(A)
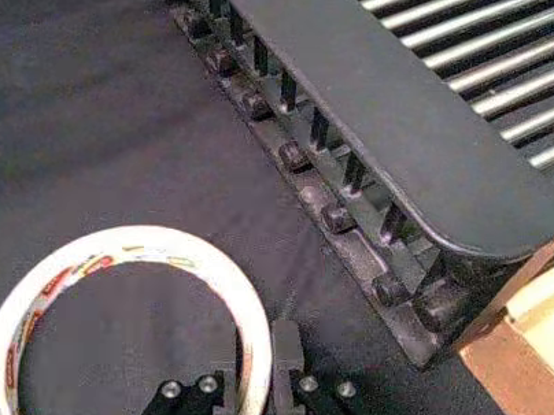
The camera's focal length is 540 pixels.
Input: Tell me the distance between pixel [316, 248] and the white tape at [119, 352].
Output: 7.7cm
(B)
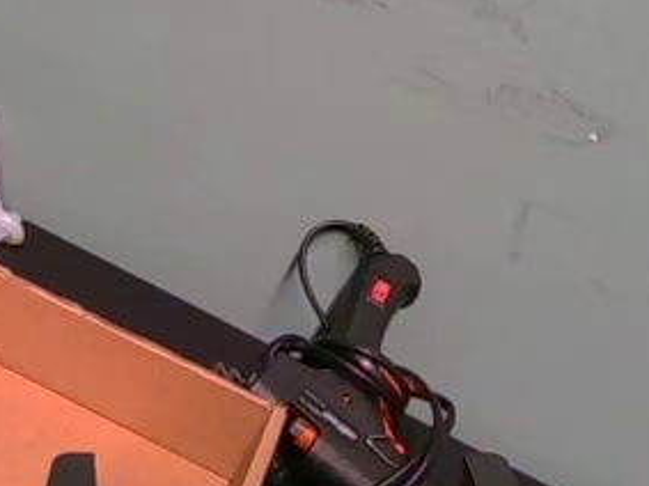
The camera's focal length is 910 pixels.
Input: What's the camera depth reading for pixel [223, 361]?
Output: 41.6cm
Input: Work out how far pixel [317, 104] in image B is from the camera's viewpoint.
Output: 39.7cm
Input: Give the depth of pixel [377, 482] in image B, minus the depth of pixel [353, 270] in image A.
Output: 15.2cm
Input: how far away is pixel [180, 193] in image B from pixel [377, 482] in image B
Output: 16.8cm
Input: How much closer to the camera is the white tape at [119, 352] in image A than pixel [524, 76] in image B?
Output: 19.8cm
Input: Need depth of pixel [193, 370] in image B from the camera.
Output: 33.7cm
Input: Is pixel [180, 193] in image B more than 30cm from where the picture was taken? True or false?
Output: True
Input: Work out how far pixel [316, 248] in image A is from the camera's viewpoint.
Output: 20.0cm
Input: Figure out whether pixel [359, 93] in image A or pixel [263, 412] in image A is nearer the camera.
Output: Pixel [359, 93] in image A
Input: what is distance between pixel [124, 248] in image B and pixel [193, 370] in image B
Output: 13.0cm
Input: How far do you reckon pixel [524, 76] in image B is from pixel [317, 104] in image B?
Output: 8.8cm
